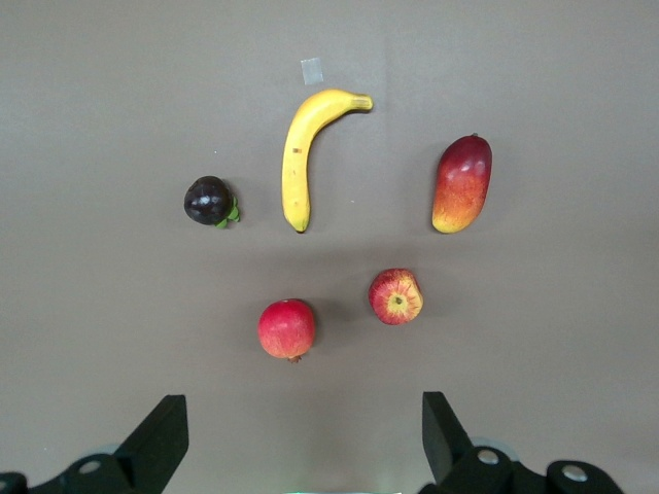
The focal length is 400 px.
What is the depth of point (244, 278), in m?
0.570
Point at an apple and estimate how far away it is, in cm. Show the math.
Location: (394, 293)
Edge pixels: (384, 271), (405, 323)
Size in the image = √((405 - 384)² + (323 - 271)²) = 56 px
Physical size ≈ 7.0 cm
Distance = focal length · physical size / size in the image = 400 · 7.0 / 56 = 50.0 cm
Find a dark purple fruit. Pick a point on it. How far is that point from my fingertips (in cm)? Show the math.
Where the fingertips would meet: pixel (307, 402), depth ≈ 16.4 cm
Dark purple fruit: pixel (209, 203), depth ≈ 49.2 cm
Ahead = object depth - fingertip depth = 49.2 - 16.4 = 32.8 cm
Right of the fingertips ≈ -14.2 cm
Down from the fingertips ≈ -12.2 cm
Straight-line distance = √(ahead² + right² + down²) = √(32.8² + (-14.2)² + (-12.2)²) = 37.8 cm
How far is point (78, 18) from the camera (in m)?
0.500
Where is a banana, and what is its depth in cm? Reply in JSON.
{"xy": [323, 107], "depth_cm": 47.7}
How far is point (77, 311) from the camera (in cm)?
59.6
